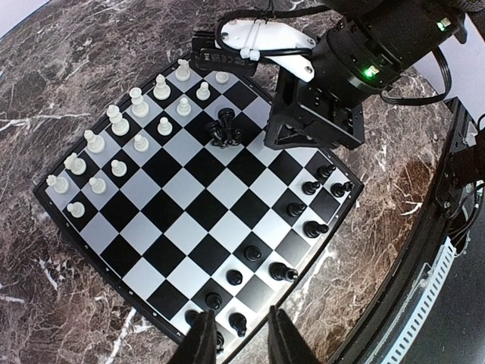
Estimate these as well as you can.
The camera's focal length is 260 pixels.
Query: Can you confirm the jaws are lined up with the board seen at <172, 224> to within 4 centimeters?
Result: no
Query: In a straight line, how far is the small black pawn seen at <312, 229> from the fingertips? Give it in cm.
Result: 19.0
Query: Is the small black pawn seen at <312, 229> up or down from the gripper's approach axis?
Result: down
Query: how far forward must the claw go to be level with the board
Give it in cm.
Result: 15.0
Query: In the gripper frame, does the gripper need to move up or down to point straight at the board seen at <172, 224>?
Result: down
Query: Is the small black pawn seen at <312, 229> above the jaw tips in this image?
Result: yes
